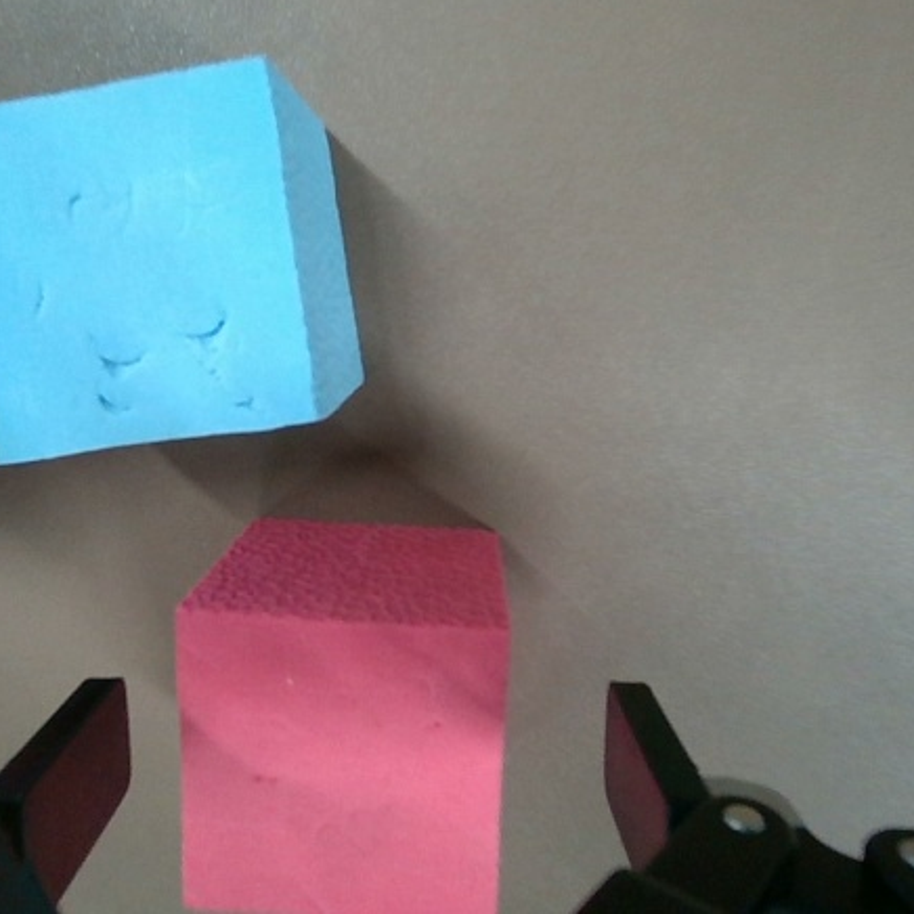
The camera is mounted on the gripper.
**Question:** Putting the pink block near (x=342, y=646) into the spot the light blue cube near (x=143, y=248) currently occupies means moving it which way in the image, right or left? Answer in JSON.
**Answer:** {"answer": "left"}

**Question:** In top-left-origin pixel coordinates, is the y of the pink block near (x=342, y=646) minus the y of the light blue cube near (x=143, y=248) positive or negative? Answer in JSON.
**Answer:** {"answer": "positive"}

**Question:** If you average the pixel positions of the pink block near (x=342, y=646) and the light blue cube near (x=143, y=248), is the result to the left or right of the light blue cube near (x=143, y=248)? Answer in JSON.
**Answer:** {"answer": "right"}

